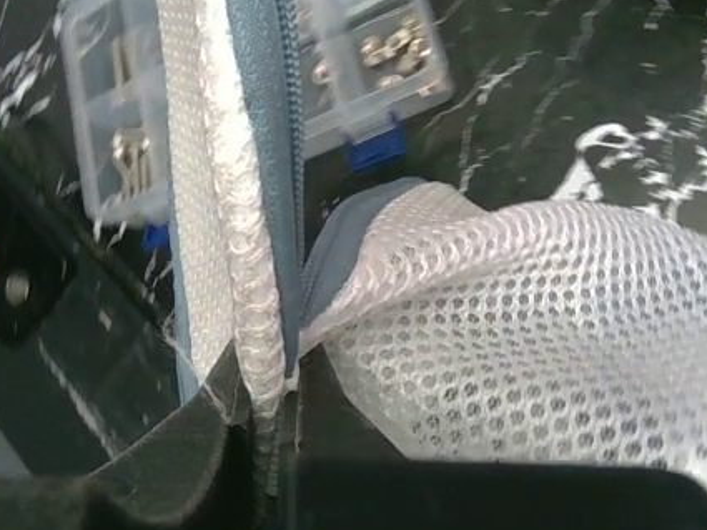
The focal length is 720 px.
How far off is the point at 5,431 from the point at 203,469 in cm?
40.7

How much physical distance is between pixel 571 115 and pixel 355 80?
10.7 cm

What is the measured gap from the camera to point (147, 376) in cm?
39.4

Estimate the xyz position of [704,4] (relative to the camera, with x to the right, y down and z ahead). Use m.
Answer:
(0.148, -0.111, 0.312)

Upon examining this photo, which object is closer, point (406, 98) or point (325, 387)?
point (325, 387)

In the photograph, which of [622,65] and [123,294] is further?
[123,294]

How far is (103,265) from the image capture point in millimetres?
418

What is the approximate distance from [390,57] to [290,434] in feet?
0.970

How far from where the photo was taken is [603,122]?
0.321 meters

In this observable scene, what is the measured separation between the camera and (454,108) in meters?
0.347

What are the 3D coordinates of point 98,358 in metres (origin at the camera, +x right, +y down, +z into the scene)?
(-0.148, 0.054, 0.409)

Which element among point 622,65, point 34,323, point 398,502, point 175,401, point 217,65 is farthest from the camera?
point 34,323

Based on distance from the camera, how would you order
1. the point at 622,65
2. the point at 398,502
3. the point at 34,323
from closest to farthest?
the point at 398,502 → the point at 622,65 → the point at 34,323

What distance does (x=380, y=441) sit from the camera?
0.295ft

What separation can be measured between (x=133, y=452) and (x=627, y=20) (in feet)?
1.017

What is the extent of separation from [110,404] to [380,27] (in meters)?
0.252

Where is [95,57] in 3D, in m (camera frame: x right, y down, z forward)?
(-0.147, -0.118, 0.401)

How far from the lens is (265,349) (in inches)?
4.00

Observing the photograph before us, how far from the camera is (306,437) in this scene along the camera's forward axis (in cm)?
9.0

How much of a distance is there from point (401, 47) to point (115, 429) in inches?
10.09

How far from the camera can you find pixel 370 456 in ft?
0.273

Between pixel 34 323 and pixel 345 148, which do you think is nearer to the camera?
pixel 345 148

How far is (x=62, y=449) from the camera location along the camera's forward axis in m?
0.406
